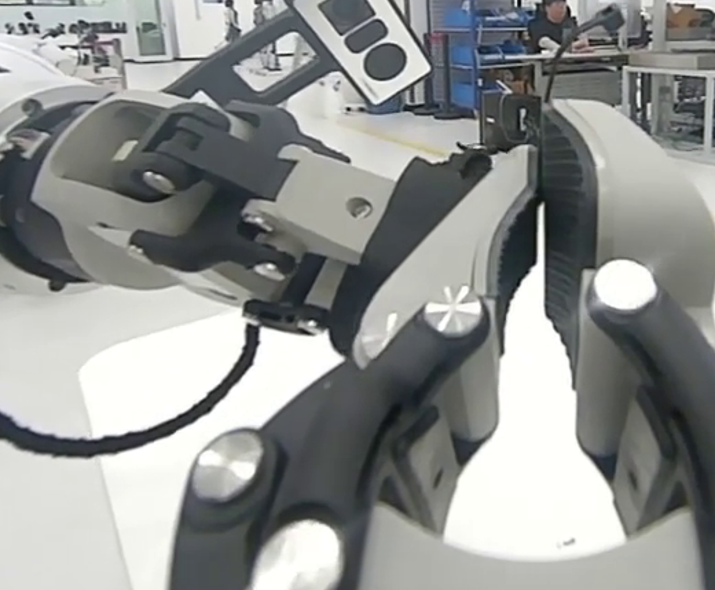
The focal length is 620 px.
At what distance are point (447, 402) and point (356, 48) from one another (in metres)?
0.18

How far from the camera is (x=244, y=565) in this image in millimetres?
77

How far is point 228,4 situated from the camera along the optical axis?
7.15 m

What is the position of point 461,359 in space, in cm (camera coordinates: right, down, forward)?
(1.5, 0.8, 8.7)

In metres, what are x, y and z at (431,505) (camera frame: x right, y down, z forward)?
(0.012, 0.028, 0.096)

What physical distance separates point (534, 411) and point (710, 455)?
477mm

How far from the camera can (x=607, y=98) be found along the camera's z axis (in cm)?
399.5

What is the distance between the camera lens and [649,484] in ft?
0.27

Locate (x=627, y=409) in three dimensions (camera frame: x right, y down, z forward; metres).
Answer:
(0.038, 0.017, 0.087)

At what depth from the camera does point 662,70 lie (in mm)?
3508

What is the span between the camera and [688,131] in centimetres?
384.9

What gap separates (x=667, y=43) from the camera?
367.4 centimetres

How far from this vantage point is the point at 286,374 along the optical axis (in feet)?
2.06

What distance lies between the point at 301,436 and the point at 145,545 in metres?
0.42

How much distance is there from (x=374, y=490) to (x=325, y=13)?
18.9cm

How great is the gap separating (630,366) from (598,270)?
0.047 feet

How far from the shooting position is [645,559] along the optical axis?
64 mm
